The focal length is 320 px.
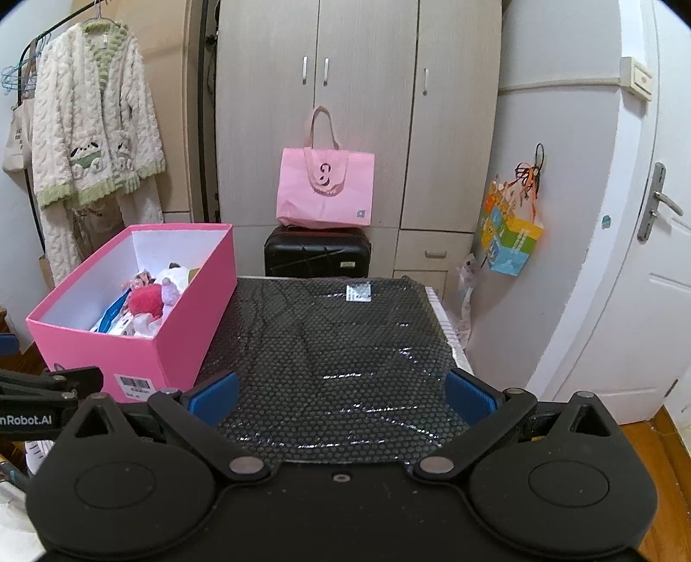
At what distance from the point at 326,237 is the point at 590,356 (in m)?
0.95

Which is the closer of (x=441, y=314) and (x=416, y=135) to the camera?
(x=441, y=314)

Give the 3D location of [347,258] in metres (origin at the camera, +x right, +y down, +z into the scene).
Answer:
(0.022, -0.137, 1.041)

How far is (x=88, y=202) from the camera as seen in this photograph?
2.459 feet

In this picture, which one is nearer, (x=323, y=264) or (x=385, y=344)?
(x=385, y=344)

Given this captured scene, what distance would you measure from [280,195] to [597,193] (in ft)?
3.07

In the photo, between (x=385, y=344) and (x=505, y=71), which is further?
(x=505, y=71)

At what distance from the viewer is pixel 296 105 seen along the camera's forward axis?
0.96 meters

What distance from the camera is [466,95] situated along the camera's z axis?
3.143 ft

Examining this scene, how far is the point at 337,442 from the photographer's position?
11.85 inches

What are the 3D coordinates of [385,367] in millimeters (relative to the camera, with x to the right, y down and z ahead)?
(55, 84, 396)

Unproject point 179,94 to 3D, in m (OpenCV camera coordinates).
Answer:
(-0.625, -0.800, 0.950)

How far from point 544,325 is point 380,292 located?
1.941ft

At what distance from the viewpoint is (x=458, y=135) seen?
1046 millimetres

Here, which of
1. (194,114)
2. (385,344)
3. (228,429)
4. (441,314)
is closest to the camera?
(228,429)

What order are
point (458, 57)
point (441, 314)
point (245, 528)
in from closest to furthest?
point (245, 528) < point (441, 314) < point (458, 57)

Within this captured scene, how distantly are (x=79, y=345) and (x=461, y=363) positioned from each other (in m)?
0.47

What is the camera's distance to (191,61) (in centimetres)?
91.2

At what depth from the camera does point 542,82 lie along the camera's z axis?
702 mm

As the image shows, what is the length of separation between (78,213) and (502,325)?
1875 millimetres

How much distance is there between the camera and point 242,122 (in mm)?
970

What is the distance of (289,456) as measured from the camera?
0.927ft

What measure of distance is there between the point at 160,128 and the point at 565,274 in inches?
58.74
